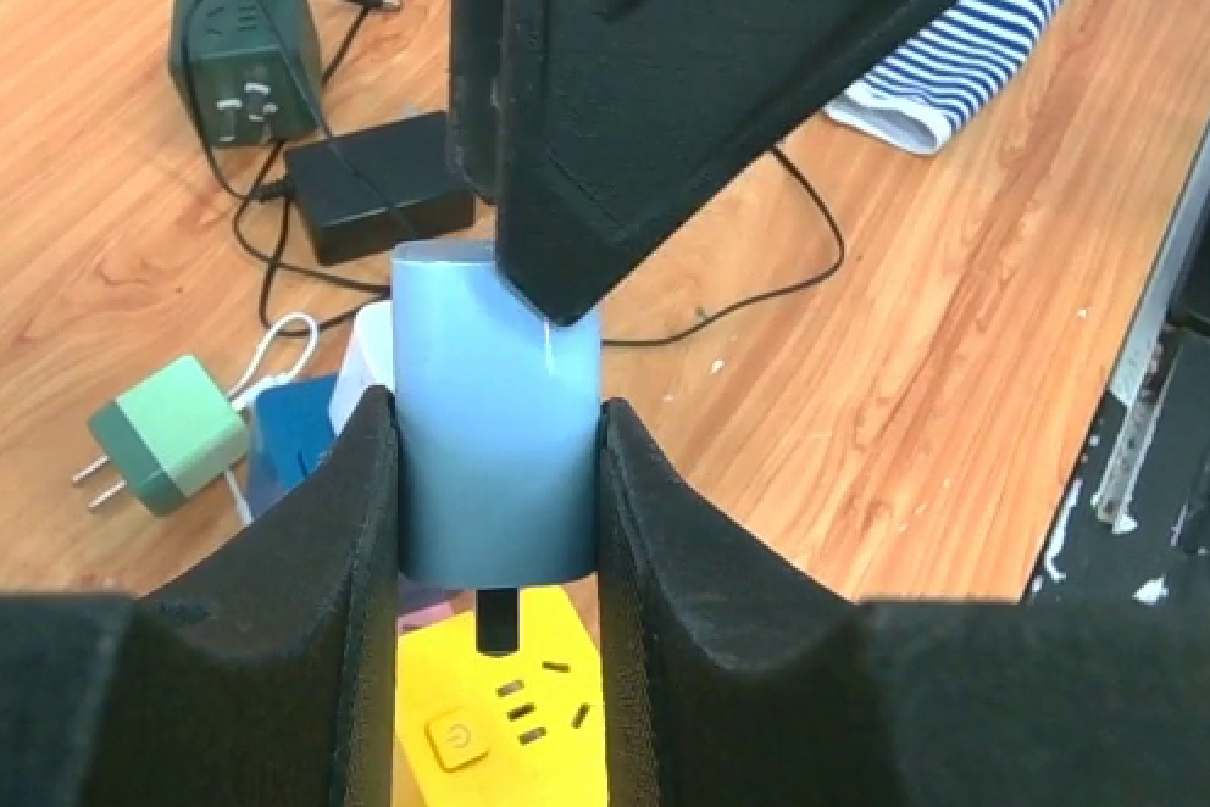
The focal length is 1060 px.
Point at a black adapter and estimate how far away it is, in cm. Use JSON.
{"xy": [381, 191], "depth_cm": 43.5}
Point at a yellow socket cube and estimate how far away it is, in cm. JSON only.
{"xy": [501, 742], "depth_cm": 25.8}
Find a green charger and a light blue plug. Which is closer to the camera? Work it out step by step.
Green charger: at (159, 440), depth ≈ 37.2 cm
Light blue plug: at (496, 420), depth ≈ 12.7 cm
Comparison: 12.7 < 37.2
Answer: light blue plug
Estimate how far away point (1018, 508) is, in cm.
39.9
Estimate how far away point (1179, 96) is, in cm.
52.9
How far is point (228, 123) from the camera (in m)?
0.462
